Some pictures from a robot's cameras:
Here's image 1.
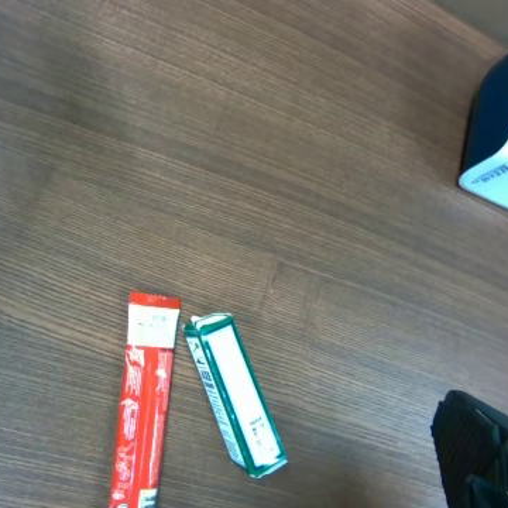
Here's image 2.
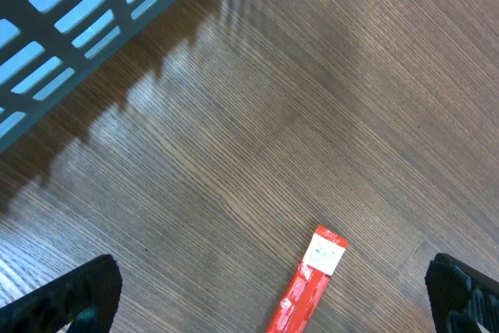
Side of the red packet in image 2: right.
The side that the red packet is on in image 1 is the left.
